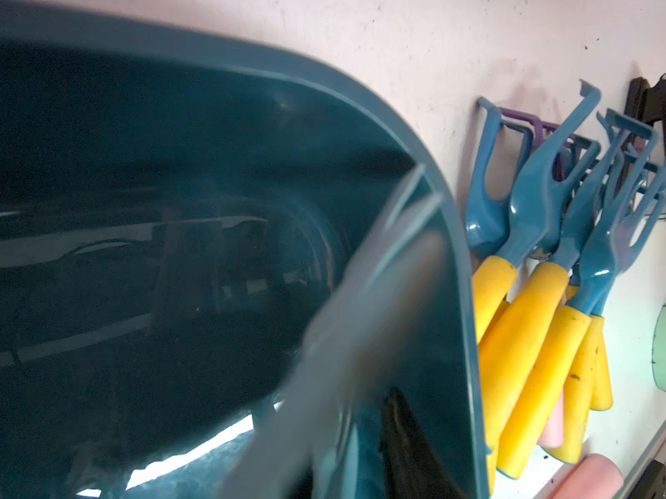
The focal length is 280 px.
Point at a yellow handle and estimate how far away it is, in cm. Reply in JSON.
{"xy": [539, 396], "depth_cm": 16.2}
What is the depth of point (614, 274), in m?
0.166
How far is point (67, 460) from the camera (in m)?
0.086
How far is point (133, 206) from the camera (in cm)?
9.0
